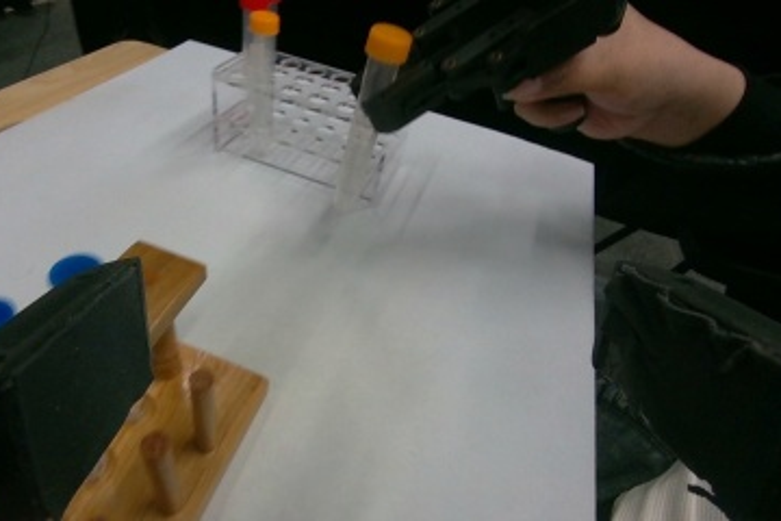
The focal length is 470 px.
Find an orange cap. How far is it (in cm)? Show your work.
Position in the image: (389, 40)
Edge pixels: (370, 39), (408, 48)
Size in pixels = sqrt((408 - 370)**2 + (48 - 39)**2) = 39 px
Physical size ~ 1.9 cm
Distance from the camera = focal length * physical size / size in pixels = 470 * 1.9 / 39 = 22.9 cm
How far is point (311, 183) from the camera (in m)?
0.41
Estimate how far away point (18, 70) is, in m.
1.71
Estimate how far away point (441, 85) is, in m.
0.24
